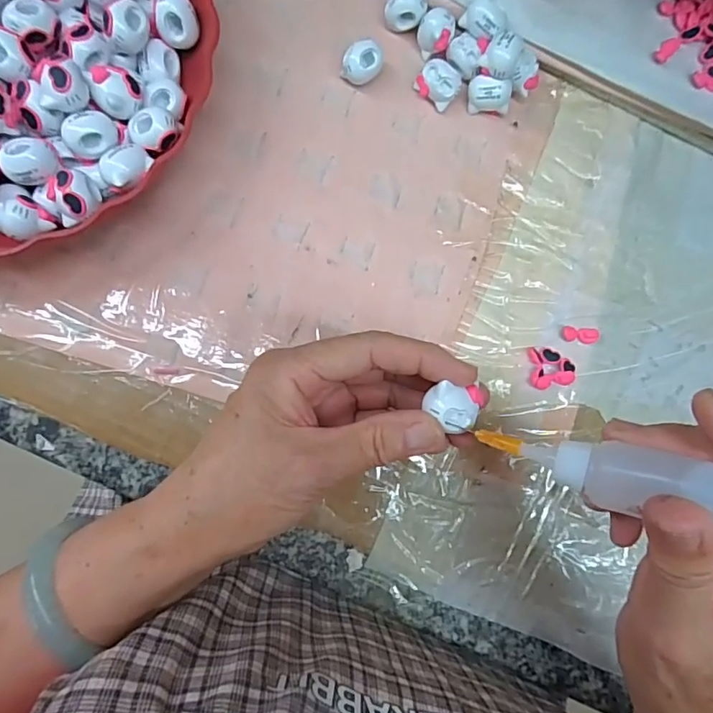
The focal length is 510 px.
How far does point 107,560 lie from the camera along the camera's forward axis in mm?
200

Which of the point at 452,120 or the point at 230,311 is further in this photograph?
the point at 452,120

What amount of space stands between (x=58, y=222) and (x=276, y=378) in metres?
0.158

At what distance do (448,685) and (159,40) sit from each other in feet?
1.204

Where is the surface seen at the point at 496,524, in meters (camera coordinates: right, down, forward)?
(0.083, 0.099, 0.298)

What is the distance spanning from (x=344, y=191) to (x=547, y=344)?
0.156m

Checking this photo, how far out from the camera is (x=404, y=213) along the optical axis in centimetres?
31.4

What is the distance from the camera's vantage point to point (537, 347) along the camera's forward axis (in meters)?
0.310

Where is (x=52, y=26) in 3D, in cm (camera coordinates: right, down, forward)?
(-15.9, -17.3, 26.9)

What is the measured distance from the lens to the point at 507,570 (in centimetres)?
29.6

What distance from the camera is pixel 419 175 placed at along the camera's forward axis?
0.318 metres

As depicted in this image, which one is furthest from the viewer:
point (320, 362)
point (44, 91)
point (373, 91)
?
point (373, 91)

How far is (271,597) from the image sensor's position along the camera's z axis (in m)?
0.272

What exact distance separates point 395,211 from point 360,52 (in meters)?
0.093

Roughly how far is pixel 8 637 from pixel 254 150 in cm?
26.9

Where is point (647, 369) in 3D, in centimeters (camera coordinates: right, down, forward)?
(18.4, 0.8, 31.9)

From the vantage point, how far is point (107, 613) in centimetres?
20.2

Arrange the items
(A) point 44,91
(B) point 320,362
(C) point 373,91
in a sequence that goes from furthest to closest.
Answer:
(C) point 373,91
(A) point 44,91
(B) point 320,362

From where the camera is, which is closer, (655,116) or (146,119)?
(146,119)

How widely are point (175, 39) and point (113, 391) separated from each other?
0.197 m

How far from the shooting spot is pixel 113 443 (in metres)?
0.285

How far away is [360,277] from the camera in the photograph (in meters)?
0.305

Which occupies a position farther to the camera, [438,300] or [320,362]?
[438,300]
